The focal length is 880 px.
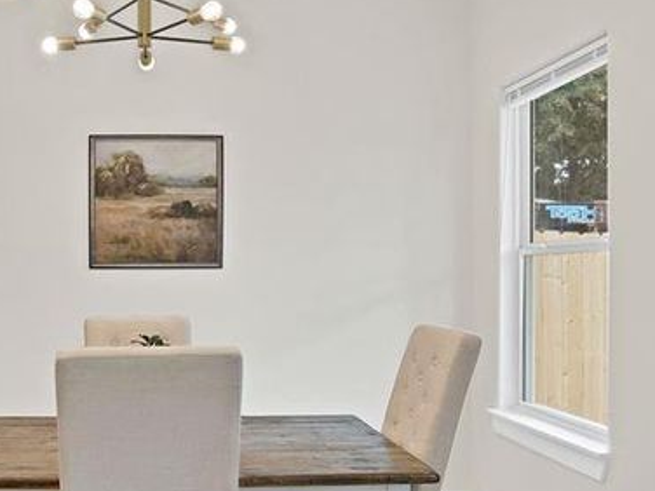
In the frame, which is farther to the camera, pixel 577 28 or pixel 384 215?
pixel 384 215

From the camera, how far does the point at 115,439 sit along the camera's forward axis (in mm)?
1881

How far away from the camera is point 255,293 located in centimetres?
435

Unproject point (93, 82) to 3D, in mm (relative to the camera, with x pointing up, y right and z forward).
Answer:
(800, -1149, 4202)

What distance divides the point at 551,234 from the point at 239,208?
4.66 feet

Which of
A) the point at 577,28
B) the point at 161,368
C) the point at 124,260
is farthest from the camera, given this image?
the point at 124,260

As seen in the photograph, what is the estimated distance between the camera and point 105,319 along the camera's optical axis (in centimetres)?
339

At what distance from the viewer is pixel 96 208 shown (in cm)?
418

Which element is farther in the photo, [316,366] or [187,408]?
[316,366]

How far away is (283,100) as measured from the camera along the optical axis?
174 inches

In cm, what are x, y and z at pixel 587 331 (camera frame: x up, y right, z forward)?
(-34, 98, 365)

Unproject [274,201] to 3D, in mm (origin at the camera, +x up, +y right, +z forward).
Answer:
(218, -276, 4387)

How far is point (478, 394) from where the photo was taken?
4459 mm

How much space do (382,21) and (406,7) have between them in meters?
0.14

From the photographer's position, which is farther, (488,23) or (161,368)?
(488,23)

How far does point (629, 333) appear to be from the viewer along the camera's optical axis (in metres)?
3.19

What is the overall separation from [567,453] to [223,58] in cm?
236

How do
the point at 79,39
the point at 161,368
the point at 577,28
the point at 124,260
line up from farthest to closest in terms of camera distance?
the point at 124,260 > the point at 577,28 > the point at 79,39 > the point at 161,368

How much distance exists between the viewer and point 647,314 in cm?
309

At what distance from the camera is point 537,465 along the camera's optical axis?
12.6 ft

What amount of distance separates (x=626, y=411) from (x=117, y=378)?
6.49 feet

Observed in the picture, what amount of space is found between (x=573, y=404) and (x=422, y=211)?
1.24 m

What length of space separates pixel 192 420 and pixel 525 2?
2.78 m
